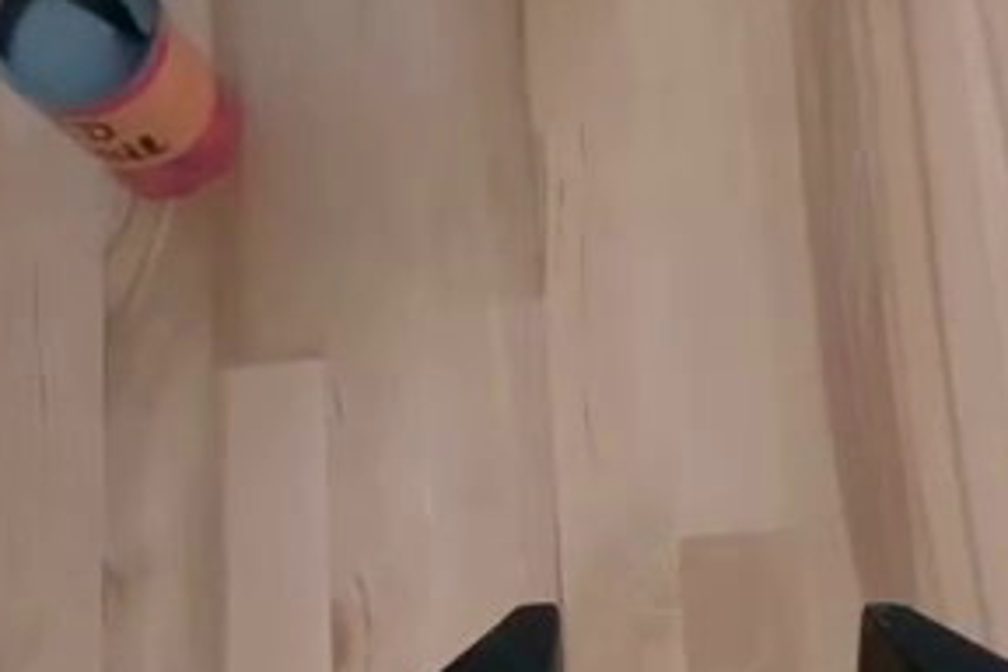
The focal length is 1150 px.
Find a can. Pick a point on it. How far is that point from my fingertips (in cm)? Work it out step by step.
Where the fingertips would meet: at (725, 648), depth ≈ 10.9 cm
Can: at (110, 71), depth ≈ 40.0 cm
Ahead = object depth − fingertip depth = 40.0 − 10.9 = 29.1 cm
Right of the fingertips ≈ -18.8 cm
Down from the fingertips ≈ -15.3 cm
Distance = √(ahead² + right² + down²) = √(29.1² + (-18.8)² + (-15.3)²) = 37.9 cm
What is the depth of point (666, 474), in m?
0.460
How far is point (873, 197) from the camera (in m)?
0.478
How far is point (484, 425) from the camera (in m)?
0.465
